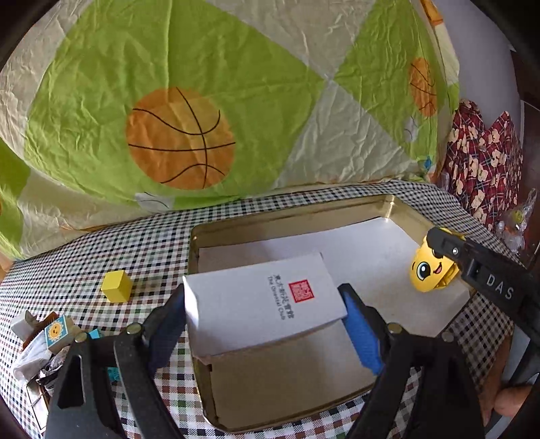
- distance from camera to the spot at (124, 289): 0.186m
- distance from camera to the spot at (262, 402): 0.110m
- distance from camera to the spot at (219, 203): 0.352m
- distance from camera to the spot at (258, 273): 0.100m
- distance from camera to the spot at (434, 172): 0.416m
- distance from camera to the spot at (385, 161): 0.377m
